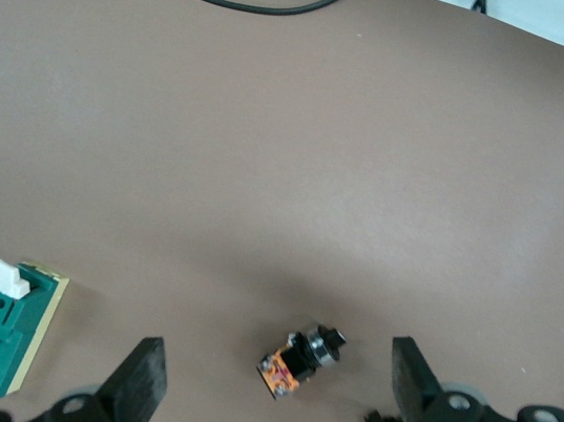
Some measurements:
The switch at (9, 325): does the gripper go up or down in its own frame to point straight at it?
down
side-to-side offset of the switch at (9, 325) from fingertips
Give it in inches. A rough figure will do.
10 inches left
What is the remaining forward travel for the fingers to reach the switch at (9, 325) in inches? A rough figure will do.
8 inches
